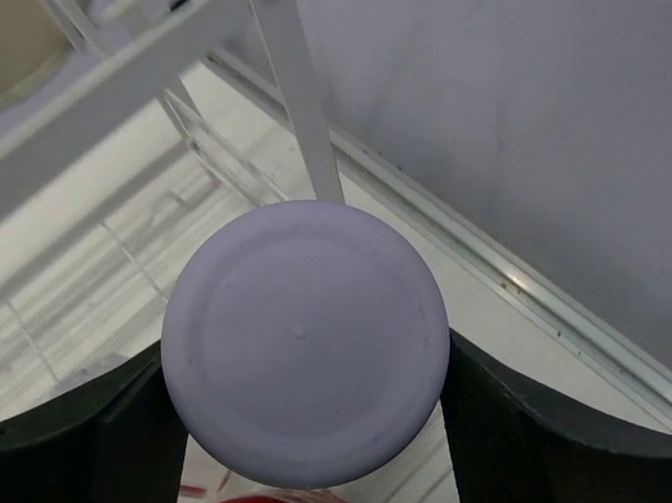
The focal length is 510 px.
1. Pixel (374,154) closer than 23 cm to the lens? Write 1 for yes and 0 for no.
0
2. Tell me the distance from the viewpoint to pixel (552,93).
around 25 cm
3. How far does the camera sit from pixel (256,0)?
around 14 cm
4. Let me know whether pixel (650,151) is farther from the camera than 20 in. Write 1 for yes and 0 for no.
0
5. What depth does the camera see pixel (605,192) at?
around 27 cm
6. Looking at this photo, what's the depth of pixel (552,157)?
around 28 cm
